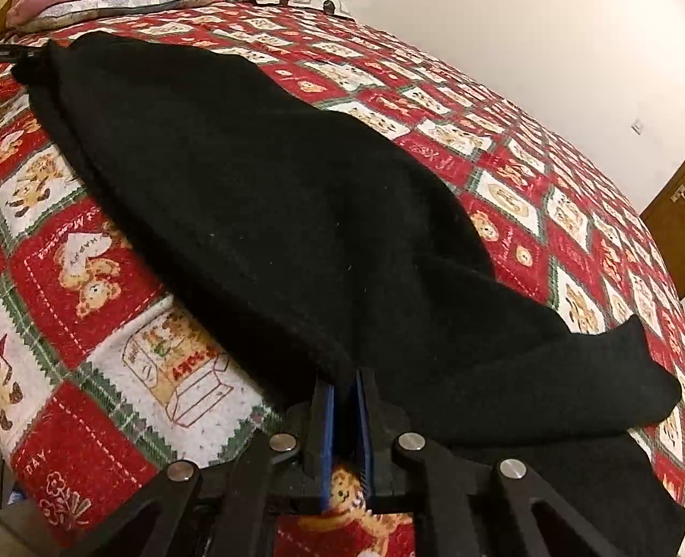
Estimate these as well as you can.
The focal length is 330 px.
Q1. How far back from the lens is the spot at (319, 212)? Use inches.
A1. The depth is 6.4 in.

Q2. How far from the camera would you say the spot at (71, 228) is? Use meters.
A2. That's 0.127 m.

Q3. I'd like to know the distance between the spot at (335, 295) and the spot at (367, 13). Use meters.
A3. About 2.498 m, straight-line.

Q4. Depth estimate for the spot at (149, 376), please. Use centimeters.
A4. The spot at (149, 376) sits about 10.9 cm away.

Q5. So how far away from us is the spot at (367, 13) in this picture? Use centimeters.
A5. Maybe 178.2 cm.

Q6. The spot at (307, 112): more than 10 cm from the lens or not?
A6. yes

